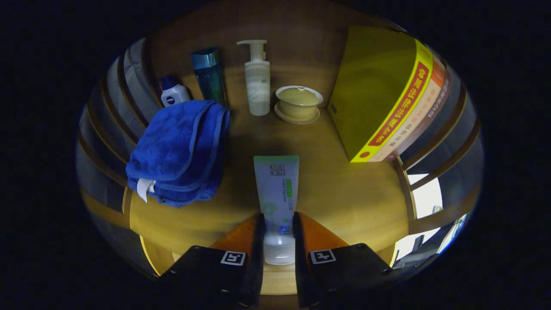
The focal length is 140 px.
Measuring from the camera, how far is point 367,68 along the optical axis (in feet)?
0.434

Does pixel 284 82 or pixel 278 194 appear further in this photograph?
pixel 284 82

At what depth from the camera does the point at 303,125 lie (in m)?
0.284

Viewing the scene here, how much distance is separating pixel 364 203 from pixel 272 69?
355mm

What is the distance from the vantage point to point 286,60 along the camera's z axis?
0.744ft

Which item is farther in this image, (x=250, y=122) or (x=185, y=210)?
(x=250, y=122)

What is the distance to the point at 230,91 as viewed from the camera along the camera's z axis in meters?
0.290

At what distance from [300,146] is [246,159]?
0.332 feet

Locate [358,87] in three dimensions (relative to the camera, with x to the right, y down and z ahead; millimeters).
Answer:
(130, -136, 173)

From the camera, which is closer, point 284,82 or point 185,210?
point 185,210

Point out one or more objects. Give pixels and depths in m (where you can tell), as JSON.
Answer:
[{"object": "wooden countertop", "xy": [344, 193], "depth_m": 0.207}, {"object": "tall teal bottle", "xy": [209, 74], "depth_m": 0.202}, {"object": "white pump bottle", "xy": [257, 79], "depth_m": 0.223}, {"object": "folded blue towel", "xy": [178, 150]}, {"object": "blue cap", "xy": [168, 82]}, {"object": "saucer", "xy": [298, 120], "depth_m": 0.290}]

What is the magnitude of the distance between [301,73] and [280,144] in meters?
0.196

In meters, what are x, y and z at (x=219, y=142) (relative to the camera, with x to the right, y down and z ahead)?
(-0.091, -0.031, 0.199)

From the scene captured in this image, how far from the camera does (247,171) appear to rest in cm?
22.3

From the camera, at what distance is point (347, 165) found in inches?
9.15

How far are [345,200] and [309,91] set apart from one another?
0.861 feet

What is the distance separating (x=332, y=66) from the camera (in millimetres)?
232

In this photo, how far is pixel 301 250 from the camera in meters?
0.072
